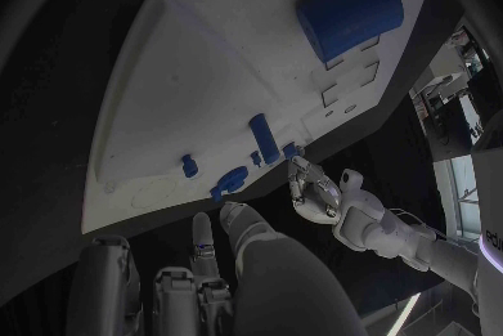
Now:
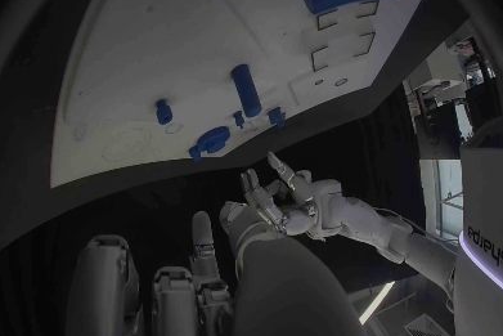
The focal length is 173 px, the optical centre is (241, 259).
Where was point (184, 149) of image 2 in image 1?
[206, 191]
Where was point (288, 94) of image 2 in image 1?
[301, 129]
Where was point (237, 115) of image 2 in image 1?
[254, 155]
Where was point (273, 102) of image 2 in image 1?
[287, 138]
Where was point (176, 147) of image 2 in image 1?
[199, 190]
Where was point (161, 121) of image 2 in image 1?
[187, 175]
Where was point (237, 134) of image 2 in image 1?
[254, 172]
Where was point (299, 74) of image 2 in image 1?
[310, 109]
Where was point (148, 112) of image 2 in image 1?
[174, 166]
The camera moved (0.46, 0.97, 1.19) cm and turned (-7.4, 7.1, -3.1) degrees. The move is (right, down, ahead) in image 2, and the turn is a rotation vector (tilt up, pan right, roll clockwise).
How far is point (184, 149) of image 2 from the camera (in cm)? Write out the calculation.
In image 1: (206, 191)
Lens distortion: too large to triangulate
Depth: about 26.7 cm
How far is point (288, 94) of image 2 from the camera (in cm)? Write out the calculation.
In image 1: (301, 129)
Lens distortion: too large to triangulate
Depth: about 21.0 cm
